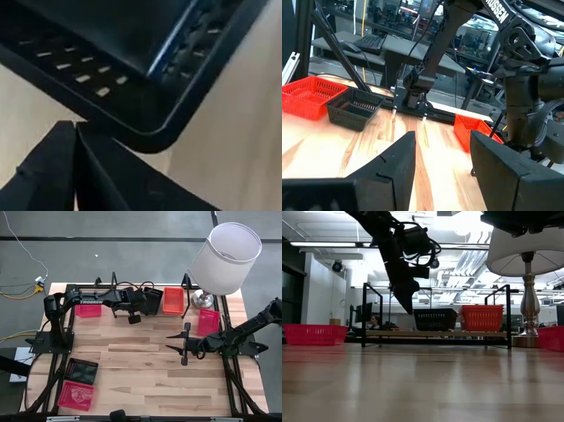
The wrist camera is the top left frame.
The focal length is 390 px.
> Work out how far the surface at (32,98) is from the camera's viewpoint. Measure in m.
Its depth is about 0.177 meters.
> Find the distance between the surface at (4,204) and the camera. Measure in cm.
Estimated at 5.9 centimeters.
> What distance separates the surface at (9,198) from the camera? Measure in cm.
The depth is 6.1 centimeters.
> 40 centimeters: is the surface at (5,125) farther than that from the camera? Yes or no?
no
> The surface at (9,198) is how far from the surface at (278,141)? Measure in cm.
Just about 16.1 centimeters.
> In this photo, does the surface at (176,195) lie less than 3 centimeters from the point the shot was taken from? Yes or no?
no
